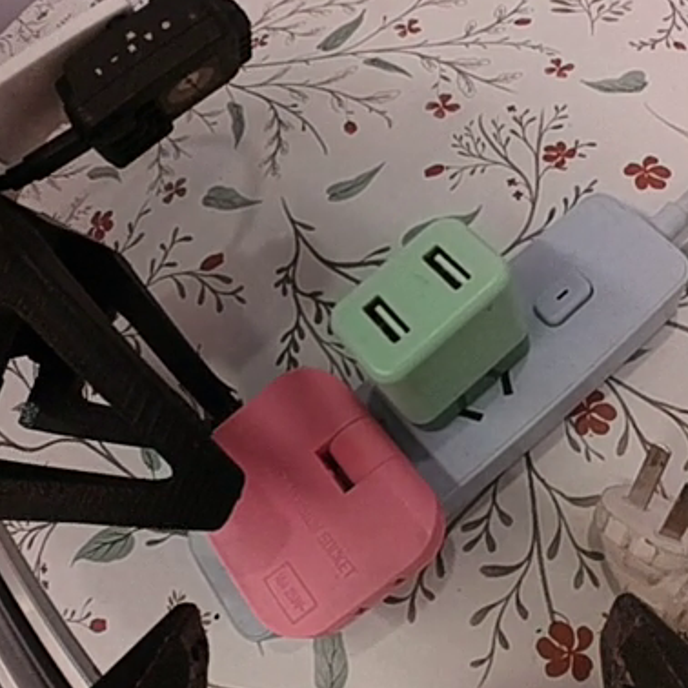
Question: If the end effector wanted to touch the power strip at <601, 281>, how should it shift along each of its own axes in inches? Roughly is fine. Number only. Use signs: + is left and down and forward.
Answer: [-2, -1, +4]

